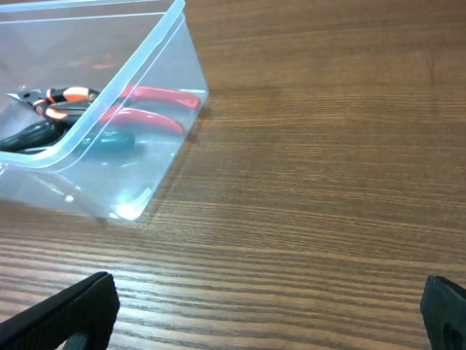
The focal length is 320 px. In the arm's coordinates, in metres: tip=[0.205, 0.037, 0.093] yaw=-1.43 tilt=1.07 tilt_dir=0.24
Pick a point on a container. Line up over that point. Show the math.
Container: pixel (108, 45)
Going straight down, the gripper lands at: (303, 343)
Error right in the image ~ -0.188 m
Error up in the image ~ 0.281 m
Image right, in the arm's axes = (cos(yaw), sin(yaw)) = (cos(-1.43), sin(-1.43)) = (0.140, -0.990)
Image up, in the arm's axes = (-sin(yaw), cos(yaw)) = (0.990, 0.140)
Move = error right * image right + error up * image up = -0.188 * (0.140, -0.990) + 0.281 * (0.990, 0.140) = (0.252, 0.225) m
New position = tip + move = (0.205, 0.037) + (0.252, 0.225) = (0.457, 0.262) m
Length of the move = sqrt(0.252**2 + 0.225**2) = 0.338 m
Lined up before moving (within 0.02 m)? 0.338 >= 0.02, so no
